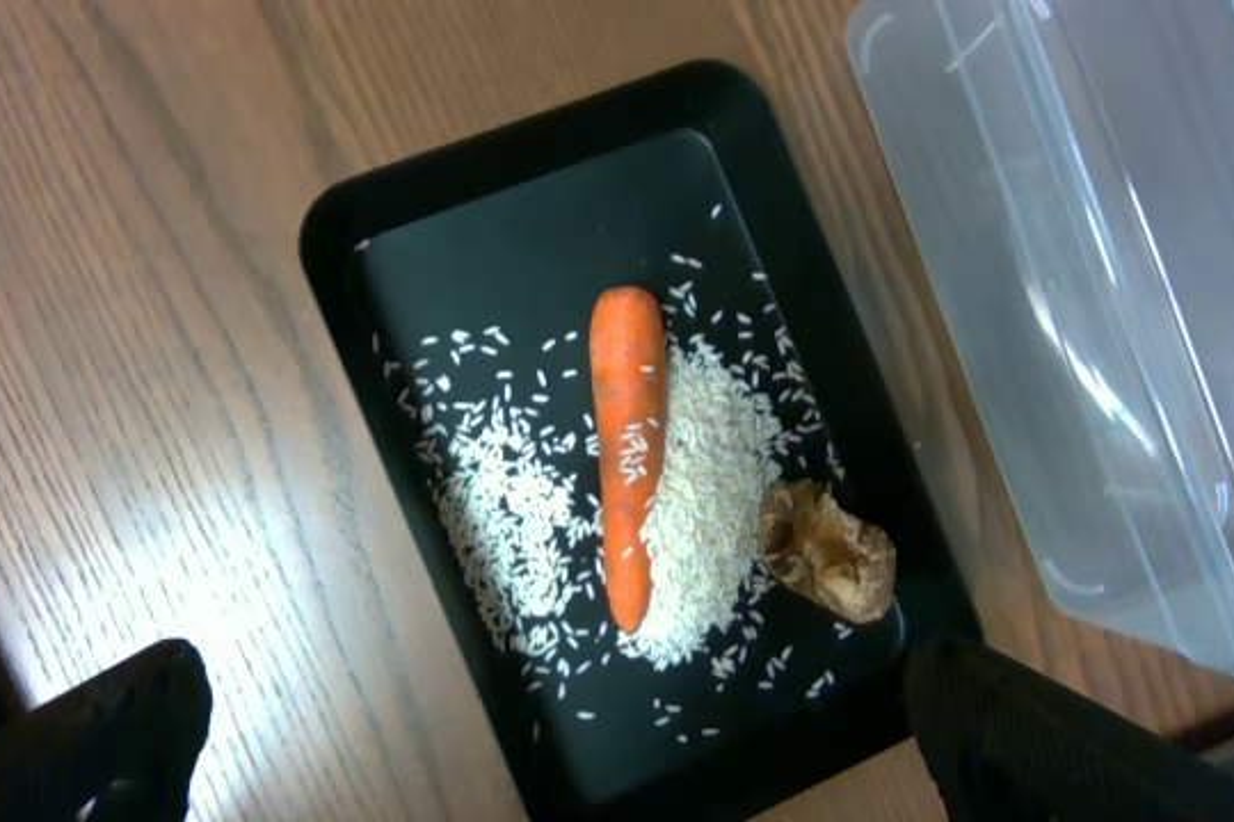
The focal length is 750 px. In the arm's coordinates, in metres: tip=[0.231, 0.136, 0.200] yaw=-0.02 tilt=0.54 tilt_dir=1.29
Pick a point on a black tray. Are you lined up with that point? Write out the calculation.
Black tray: pixel (547, 213)
Where the gripper would land: (480, 528)
Error right in the picture ≈ 0.025 m
Error up in the picture ≈ 0.131 m
Picture right, in the arm's axes = (cos(yaw), sin(yaw)) = (cos(-0.02), sin(-0.02)) = (1.000, -0.020)
Picture up, in the arm's axes = (-sin(yaw), cos(yaw)) = (0.020, 1.000)
Move = error right × picture right + error up × picture up = 0.025 × (1.000, -0.020) + 0.131 × (0.020, 1.000) = (0.028, 0.131) m
Goal = tip + move = (0.231, 0.136) + (0.028, 0.131) = (0.259, 0.267) m
Length of the move = √(0.028² + 0.131²) = 0.134 m
Lined up (within 0.02 m)? 0.134 ≥ 0.02, so no
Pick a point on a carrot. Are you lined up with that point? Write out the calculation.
Carrot: pixel (629, 334)
Where the gripper would land: (480, 528)
Error right in the picture ≈ 0.054 m
Error up in the picture ≈ 0.076 m
Picture right, in the arm's axes = (cos(yaw), sin(yaw)) = (cos(-0.02), sin(-0.02)) = (1.000, -0.020)
Picture up, in the arm's axes = (-sin(yaw), cos(yaw)) = (0.020, 1.000)
Move = error right × picture right + error up × picture up = 0.054 × (1.000, -0.020) + 0.076 × (0.020, 1.000) = (0.056, 0.075) m
Goal = tip + move = (0.231, 0.136) + (0.056, 0.075) = (0.287, 0.211) m
Length of the move = √(0.056² + 0.075²) = 0.094 m
Lined up (within 0.02 m)? 0.094 ≥ 0.02, so no
